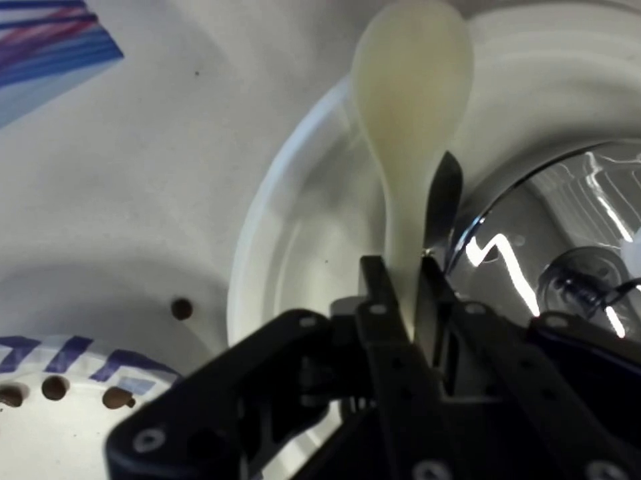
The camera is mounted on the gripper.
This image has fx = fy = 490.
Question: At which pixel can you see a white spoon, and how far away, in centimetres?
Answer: <412, 100>, 15.1 cm

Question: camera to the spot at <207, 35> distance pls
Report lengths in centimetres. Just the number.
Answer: 15.8

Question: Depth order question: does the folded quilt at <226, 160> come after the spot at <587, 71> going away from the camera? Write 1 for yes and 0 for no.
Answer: folded quilt not found

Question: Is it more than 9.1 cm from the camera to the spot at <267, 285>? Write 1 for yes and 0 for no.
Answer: 1

